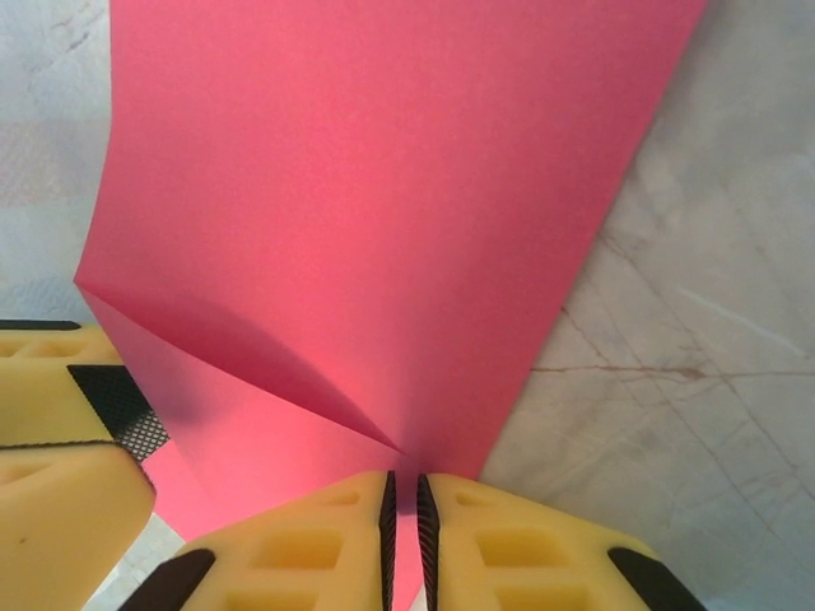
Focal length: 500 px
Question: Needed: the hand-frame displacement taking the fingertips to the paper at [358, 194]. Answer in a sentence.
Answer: Go 0.008m left, 0.054m up and 0.010m forward.

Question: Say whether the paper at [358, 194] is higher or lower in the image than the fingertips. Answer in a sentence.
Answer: The paper at [358, 194] is higher in the image.

